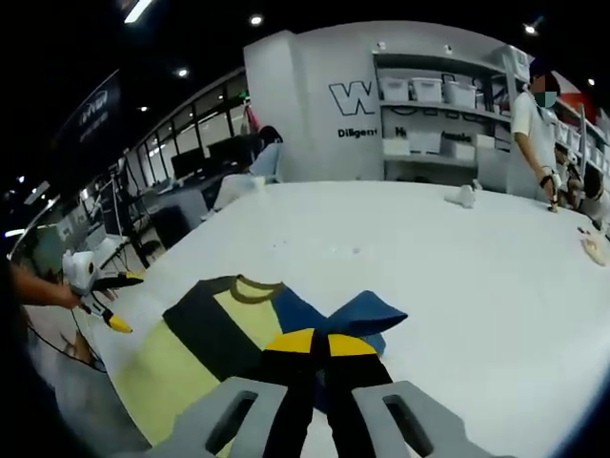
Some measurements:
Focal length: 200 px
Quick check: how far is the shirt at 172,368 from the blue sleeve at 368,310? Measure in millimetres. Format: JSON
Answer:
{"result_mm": 378}
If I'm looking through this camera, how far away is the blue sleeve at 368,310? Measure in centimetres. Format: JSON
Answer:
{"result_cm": 13.9}
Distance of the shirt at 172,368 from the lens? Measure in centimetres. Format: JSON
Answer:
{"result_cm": 24.7}
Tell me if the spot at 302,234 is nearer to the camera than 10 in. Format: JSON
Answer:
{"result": false}
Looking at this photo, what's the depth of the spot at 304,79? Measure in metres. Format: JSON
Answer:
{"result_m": 2.050}
